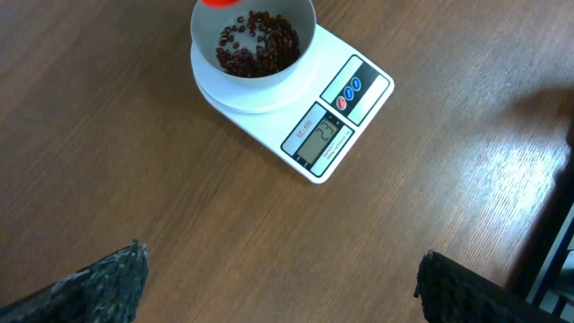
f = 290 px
how far the red button @ 342,102 from gripper fingers
(in cm) A rough figure will do. Use a full sentence.
Measured from the fingertips, the red button @ 342,102 is 26 cm away.
Sideways adjustment for the bowl @ 212,18? (in cm) A rough figure will do. Use a full sentence.
The arm's lateral step to align the jaws with the bowl @ 212,18 is 8 cm left.
how far in front of the tool tip is the bowl @ 212,18, along the approach
(in cm) A rough figure will do. Use a full sentence.
The approach-axis offset between the TCP and the bowl @ 212,18 is 27 cm.
What's the forward offset of the scale @ 306,116 from the fingertips along the tool axis? (in cm) A rough figure will do. Use a full sentence.
Along the gripper's pointing direction, the scale @ 306,116 lies ahead of the fingertips by 24 cm.
What lateral offset separates the scale @ 306,116 from the gripper's fingertips? (in cm) A rough figure will do. Use a full sentence.
Taken left-right from the claw, the scale @ 306,116 is located 2 cm right.
Q: Based on the wrist camera image, which vertical direction must the end effector shift to point directly at the bowl @ 212,18? Use a full sentence.
The gripper, to aim squarely at the bowl @ 212,18, must move in the image up.
